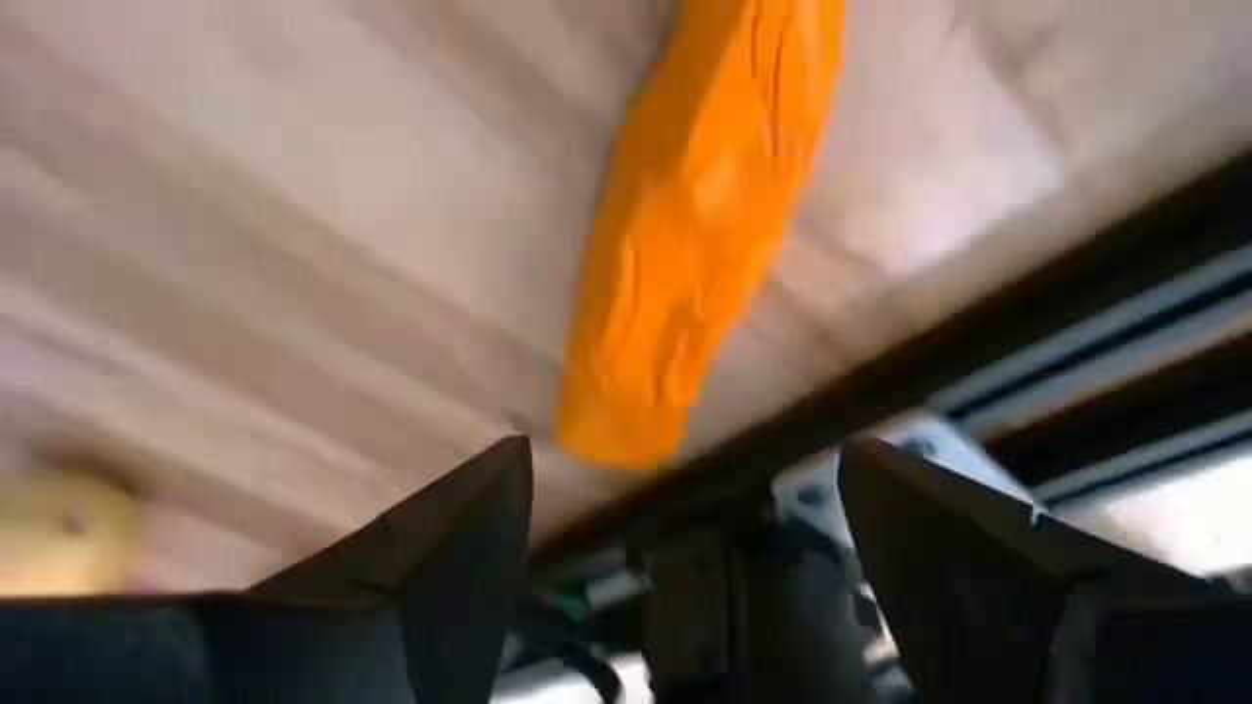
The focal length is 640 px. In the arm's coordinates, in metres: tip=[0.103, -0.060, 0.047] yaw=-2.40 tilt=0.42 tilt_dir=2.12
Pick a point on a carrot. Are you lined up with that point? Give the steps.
Carrot: pixel (699, 206)
Spot straight below the gripper: (700, 316)
Gap right in the picture ≈ -0.003 m
Gap up in the picture ≈ 0.025 m
Picture right, in the arm's axes = (cos(yaw), sin(yaw)) = (cos(-2.40), sin(-2.40)) = (-0.737, -0.675)
Picture up, in the arm's axes = (-sin(yaw), cos(yaw)) = (0.675, -0.737)
Move = gap right * picture right + gap up * picture up = -0.003 * (-0.737, -0.675) + 0.025 * (0.675, -0.737) = (0.019, -0.016) m
Goal = tip + move = (0.103, -0.060) + (0.019, -0.016) = (0.122, -0.076) m
Length of the move = sqrt(0.019^2 + (-0.016)^2) = 0.025 m
Lined up (within 0.02 m)? 0.025 >= 0.02, so no
